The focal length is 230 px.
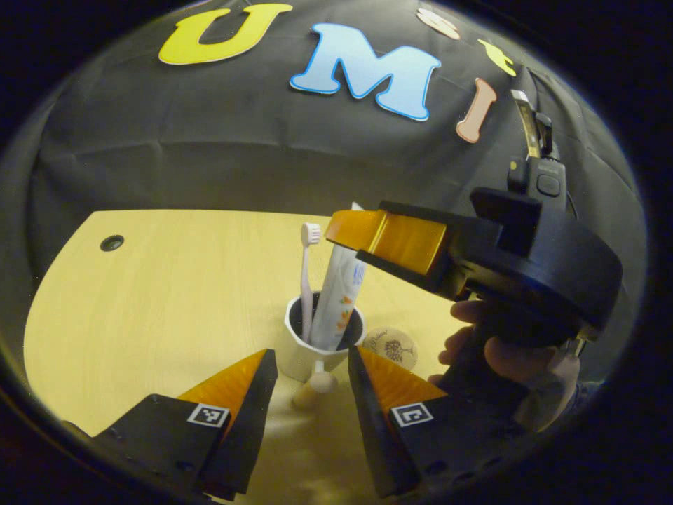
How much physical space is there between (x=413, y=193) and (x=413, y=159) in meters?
0.13

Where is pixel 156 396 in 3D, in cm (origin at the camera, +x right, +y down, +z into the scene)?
(-7.4, 7.2, 5.0)

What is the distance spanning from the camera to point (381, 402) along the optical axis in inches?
3.04

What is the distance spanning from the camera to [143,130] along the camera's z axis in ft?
1.01

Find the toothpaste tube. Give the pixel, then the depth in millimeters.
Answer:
(338,294), 183 millimeters

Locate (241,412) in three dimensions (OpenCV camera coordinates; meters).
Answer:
(-0.037, 0.077, 0.063)

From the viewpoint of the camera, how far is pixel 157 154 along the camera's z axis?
0.37 m

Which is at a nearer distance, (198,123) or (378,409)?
(378,409)

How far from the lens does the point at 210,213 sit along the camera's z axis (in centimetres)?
46.4

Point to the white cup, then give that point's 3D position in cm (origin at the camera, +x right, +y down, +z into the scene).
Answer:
[298,353], at (-3.3, 11.0, 18.8)

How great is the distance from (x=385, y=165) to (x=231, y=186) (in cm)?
43.8

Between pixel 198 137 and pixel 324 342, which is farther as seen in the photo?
pixel 198 137

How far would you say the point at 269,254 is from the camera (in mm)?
413

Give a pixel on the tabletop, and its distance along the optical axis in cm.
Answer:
[160,302], 24.2 cm

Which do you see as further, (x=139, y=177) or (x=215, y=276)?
(x=139, y=177)

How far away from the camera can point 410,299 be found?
1.389 feet

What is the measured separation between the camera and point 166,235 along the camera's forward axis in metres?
0.36

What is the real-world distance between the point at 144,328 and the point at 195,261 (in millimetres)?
170

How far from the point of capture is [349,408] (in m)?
0.22

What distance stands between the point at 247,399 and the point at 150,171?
625 mm
